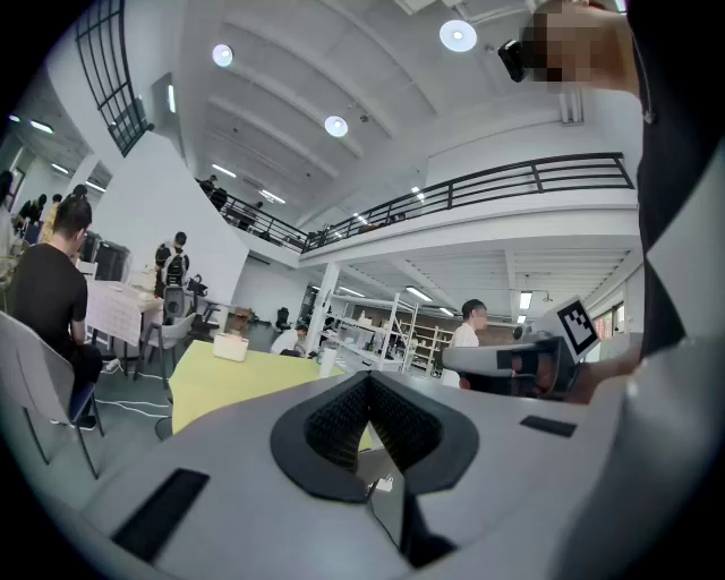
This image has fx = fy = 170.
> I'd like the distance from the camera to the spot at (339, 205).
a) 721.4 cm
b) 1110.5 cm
a
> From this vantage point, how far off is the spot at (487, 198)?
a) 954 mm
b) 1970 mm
b
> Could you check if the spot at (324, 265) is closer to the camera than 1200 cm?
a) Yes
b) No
a
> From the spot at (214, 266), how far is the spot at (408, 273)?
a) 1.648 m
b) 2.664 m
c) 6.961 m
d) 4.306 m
d
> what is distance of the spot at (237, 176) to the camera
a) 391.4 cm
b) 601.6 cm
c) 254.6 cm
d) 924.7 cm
b
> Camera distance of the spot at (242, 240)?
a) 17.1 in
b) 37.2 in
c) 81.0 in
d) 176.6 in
d
